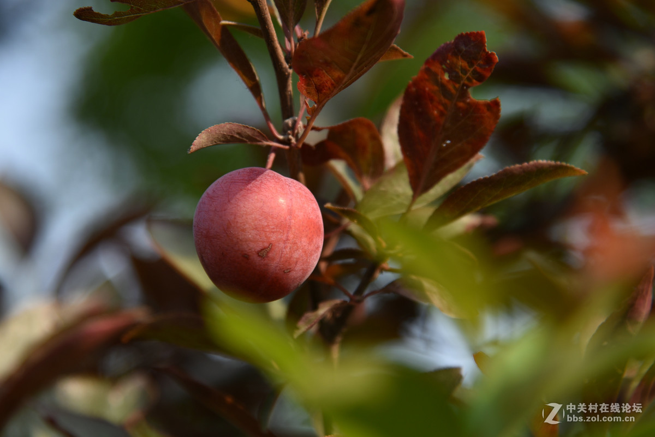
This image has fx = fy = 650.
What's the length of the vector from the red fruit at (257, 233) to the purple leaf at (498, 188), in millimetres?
approx. 58 mm

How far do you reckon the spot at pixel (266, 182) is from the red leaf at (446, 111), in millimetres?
approx. 48 mm

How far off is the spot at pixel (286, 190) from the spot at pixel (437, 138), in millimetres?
approx. 42 mm

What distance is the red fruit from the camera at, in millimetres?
approx. 143 mm

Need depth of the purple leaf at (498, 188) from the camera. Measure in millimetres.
approx. 154 mm

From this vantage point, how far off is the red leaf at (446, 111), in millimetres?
approx. 157 mm

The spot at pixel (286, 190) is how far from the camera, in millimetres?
approx. 146 mm

